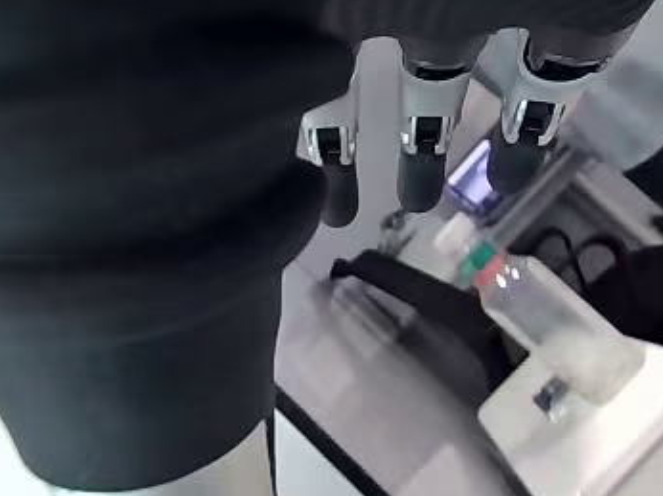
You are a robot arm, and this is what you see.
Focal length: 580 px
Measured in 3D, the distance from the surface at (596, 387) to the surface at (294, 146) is 452 mm.
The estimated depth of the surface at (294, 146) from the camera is 63 mm.
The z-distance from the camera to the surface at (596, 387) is 444 mm.
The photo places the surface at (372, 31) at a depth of 84 mm.
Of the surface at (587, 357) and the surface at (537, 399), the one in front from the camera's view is the surface at (587, 357).
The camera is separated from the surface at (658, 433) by 380 mm.
